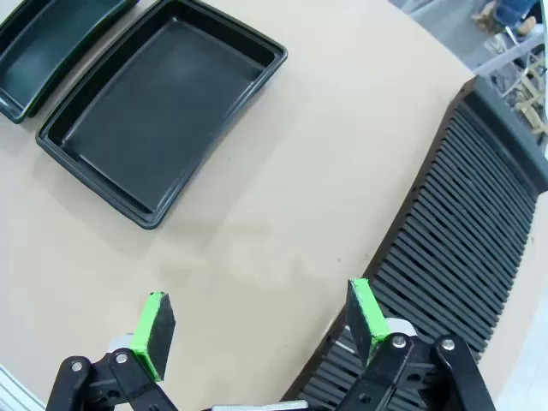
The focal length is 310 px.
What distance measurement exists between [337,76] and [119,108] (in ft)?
0.685

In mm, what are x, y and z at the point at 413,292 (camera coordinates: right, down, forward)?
(122, 70, 249)

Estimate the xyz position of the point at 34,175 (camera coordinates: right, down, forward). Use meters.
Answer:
(-0.215, -0.033, 0.217)

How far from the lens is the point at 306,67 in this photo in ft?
0.915

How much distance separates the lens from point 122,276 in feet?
0.739

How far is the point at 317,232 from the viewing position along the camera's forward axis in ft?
0.854

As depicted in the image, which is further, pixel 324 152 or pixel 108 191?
pixel 324 152

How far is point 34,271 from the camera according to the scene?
20.8cm

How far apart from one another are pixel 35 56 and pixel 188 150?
0.703ft

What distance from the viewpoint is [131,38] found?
22.7cm

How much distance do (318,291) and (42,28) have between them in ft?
1.317

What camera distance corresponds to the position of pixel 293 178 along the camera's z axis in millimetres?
262

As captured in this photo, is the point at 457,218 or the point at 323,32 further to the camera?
the point at 323,32

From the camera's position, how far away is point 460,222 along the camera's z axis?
270mm

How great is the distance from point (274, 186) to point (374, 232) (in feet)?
0.327

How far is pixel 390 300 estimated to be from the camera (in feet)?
0.808

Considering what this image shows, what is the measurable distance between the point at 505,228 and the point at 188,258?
1.093 feet

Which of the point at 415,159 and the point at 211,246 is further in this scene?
the point at 415,159

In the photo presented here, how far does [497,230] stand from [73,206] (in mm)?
417

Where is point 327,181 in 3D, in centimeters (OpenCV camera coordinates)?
(4.6, -2.8, 26.8)

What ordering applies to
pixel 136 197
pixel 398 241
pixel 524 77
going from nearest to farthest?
pixel 136 197 < pixel 398 241 < pixel 524 77

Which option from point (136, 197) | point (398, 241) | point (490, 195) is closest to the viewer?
point (136, 197)

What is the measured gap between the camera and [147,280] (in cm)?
22.9
